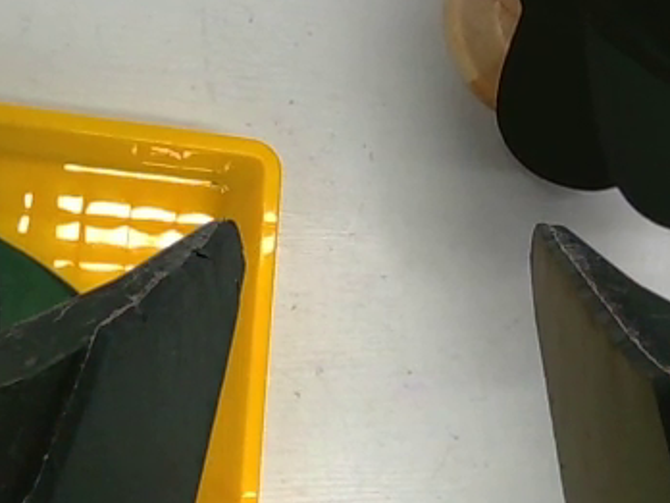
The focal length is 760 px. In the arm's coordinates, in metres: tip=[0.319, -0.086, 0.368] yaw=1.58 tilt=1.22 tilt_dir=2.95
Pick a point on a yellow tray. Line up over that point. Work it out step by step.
Yellow tray: at (89, 195)
Where the gripper would land: (124, 327)
Gap right in the image ≈ -0.028 m
Gap up in the image ≈ 0.076 m
Image right, in the arm's axes = (cos(yaw), sin(yaw)) = (cos(1.58), sin(1.58)) = (-0.009, 1.000)
Image up, in the arm's axes = (-sin(yaw), cos(yaw)) = (-1.000, -0.009)
Move = gap right * image right + gap up * image up = -0.028 * (-0.009, 1.000) + 0.076 * (-1.000, -0.009) = (-0.076, -0.029) m
New position = tip + move = (0.319, -0.086) + (-0.076, -0.029) = (0.243, -0.115) m
Distance to move = sqrt((-0.076)^2 + (-0.029)^2) = 0.081 m
Already lined up (within 0.02 m)? 0.081 >= 0.02, so no
